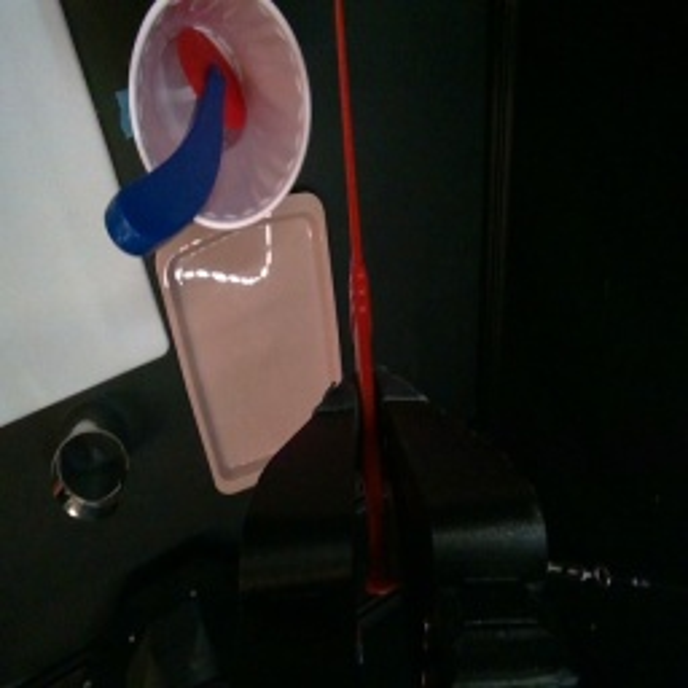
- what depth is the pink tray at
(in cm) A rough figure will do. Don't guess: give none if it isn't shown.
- 43 centimetres
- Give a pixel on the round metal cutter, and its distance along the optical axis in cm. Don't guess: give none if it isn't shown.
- <95, 471>, 38 centimetres
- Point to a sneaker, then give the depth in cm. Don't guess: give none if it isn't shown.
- none
